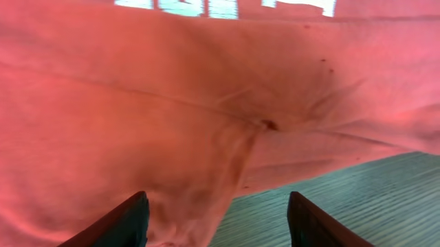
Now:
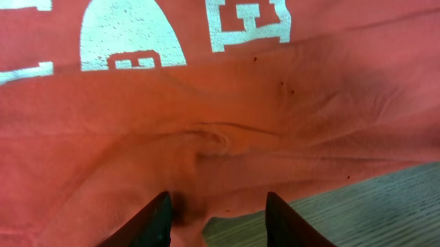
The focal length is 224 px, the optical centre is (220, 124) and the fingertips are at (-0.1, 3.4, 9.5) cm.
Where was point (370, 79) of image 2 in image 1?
[390, 72]
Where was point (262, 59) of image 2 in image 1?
[311, 28]
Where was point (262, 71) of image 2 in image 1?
[310, 41]
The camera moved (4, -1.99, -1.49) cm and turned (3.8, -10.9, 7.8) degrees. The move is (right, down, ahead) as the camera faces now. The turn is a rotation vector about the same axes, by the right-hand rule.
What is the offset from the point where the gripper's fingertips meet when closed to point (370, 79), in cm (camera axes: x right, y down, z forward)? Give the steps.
In image 1: (390, 72)
Lens distortion: small
Corrected for the turn = (390, 72) rotated by (-3.8, 10.9, -7.8) degrees = (455, 50)
Shift in x = 455 - 370 = 85 px
Pixels from centre = 455 - 220 = 235 px
Depth = (focal length * move right - pixels from centre * move ahead) / shift = (224 * 4 - 235 * (-1.49)) / 85 = (896 - (-350.15)) / 85 = 1246.15 / 85 = 14.7 cm
Right of the camera ~ 10.0 cm
Down from the camera ~ -2.9 cm
From the fingertips = (right, down, depth) - fingertips = (10.0, -2.9, 14.7) - (-0.1, 3.4, 9.5) = (10.1, -6.3, 5.2) cm
Would the fingertips close on that exact spot? no
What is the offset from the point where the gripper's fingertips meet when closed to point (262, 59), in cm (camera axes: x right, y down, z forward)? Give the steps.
In image 1: (311, 28)
Lens distortion: small
Corrected for the turn = (311, 28) rotated by (-3.8, 10.9, -7.8) degrees = (347, 22)
Shift in x = 347 - 262 = 85 px
Pixels from centre = 347 - 220 = 127 px
Depth = (focal length * move right - pixels from centre * move ahead) / shift = (224 * 4 - 127 * (-1.49)) / 85 = (896 - (-189.23)) / 85 = 1085.23 / 85 = 12.8 cm
Right of the camera = (x - centre x) * depth / focal length = (262 - 220) * 12.8 / 224 = 2.4 cm
Down from the camera = (y - centre y) * depth / focal length = (59 - 124) * 12.8 / 224 = -3.7 cm
From the fingertips = (right, down, depth) - fingertips = (2.4, -3.7, 12.8) - (-0.1, 3.4, 9.5) = (2.5, -7.1, 3.3) cm
Would the fingertips close on that exact spot? no
